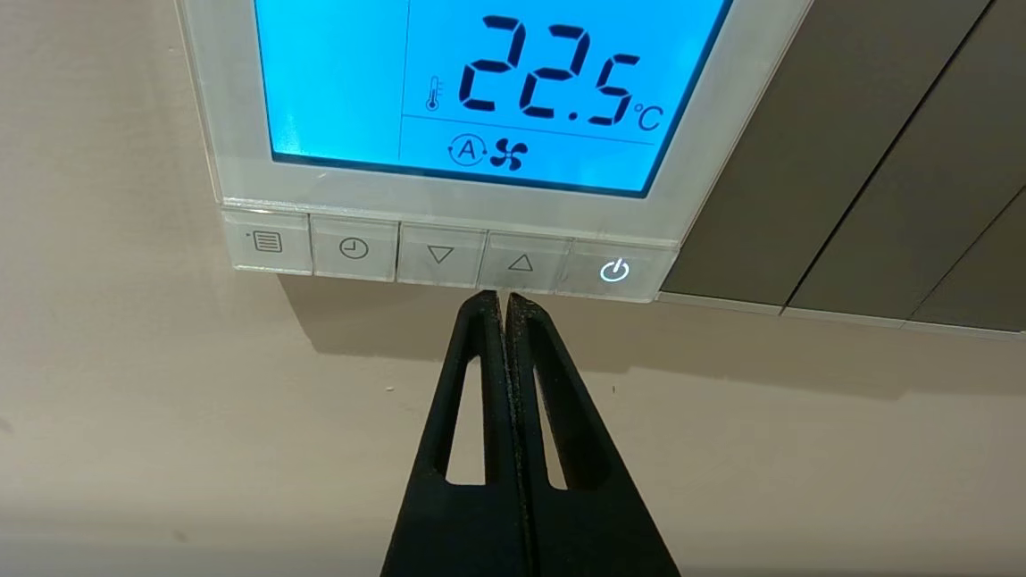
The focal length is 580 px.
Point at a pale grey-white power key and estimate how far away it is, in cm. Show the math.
Position in the image: (440, 251)
Opposite edges: (399, 253), (480, 259)
Size in the image = √((480 − 399)² + (259 − 253)²) = 81 px
Physical size ≈ 1.6 cm
Distance from the camera = focal length × physical size / size in the image = 580 × 1.6 / 81 = 11.5 cm
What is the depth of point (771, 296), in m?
0.122
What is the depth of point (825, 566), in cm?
26.9
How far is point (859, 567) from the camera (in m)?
0.269
